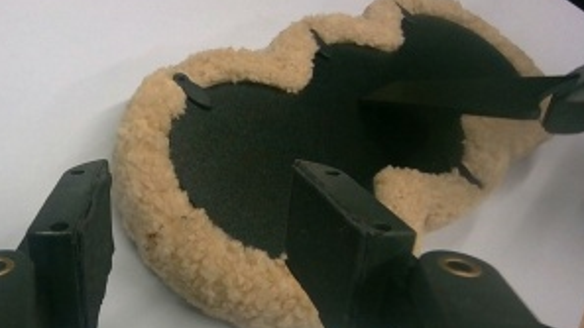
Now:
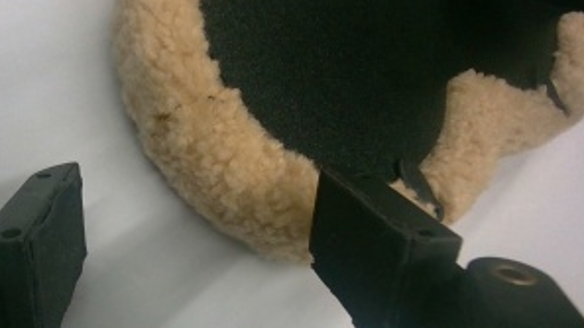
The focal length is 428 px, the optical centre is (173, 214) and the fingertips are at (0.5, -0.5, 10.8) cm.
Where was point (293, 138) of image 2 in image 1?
[251, 237]
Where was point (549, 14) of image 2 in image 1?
[452, 115]
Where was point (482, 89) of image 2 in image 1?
[400, 179]
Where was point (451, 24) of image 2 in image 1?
[366, 135]
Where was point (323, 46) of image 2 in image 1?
[266, 167]
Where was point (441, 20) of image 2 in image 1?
[358, 133]
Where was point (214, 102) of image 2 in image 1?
[186, 220]
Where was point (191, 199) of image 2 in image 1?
[182, 292]
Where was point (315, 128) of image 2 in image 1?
[268, 227]
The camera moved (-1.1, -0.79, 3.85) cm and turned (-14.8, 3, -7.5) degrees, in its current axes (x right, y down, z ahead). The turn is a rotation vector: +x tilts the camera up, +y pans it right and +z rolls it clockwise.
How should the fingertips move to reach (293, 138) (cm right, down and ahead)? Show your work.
In image 1: (251, 237)
Lens distortion: small
With the camera's turn undone = (251, 237) rotated by (14.8, -3, 7.5) degrees = (233, 134)
Parallax in x = 233 − 293 = -60 px
Pixels from centre = 233 − 173 = 60 px
Depth = (focal length × move right − pixels from centre × move ahead) ÷ parallax = (428 × (-1.1) − 60 × 3.85) ÷ (-60) = (-470.8 − 231) ÷ (-60) = -701.8 ÷ (-60) = 11.7 cm
Right of the camera = (x − centre x) × depth ÷ focal length = (293 − 173) × 11.7 ÷ 428 = 3.3 cm
Down from the camera = (y − centre y) × depth ÷ focal length = (138 − 214) × 11.7 ÷ 428 = -2.1 cm
Offset = (right, down, depth) − fingertips = (3.3, -2.1, 11.7) − (0.5, -0.5, 10.8) = (2.8, -1.6, 0.9) cm
Would the fingertips close on that exact spot? maybe
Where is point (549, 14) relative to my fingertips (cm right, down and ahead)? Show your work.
In image 1: (452, 115)
Lens distortion: small
With the camera's turn undone = (452, 115) rotated by (14.8, -3, 7.5) degrees = (462, 34)
Parallax in x = 462 − 549 = -87 px
Pixels from centre = 462 − 173 = 289 px
Depth = (focal length × move right − pixels from centre × move ahead) ÷ parallax = (428 × (-1.1) − 289 × 3.85) ÷ (-87) = (-470.8 − 1112.65) ÷ (-87) = -1583.45 ÷ (-87) = 18.2 cm
Right of the camera = (x − centre x) × depth ÷ focal length = (549 − 173) × 18.2 ÷ 428 = 16.0 cm
Down from the camera = (y − centre y) × depth ÷ focal length = (14 − 214) × 18.2 ÷ 428 = -8.5 cm
Offset = (right, down, depth) − fingertips = (16.0, -8.5, 18.2) − (0.5, -0.5, 10.8) = (15.5, -8.0, 7.4) cm
Would the fingertips close on that exact spot? no
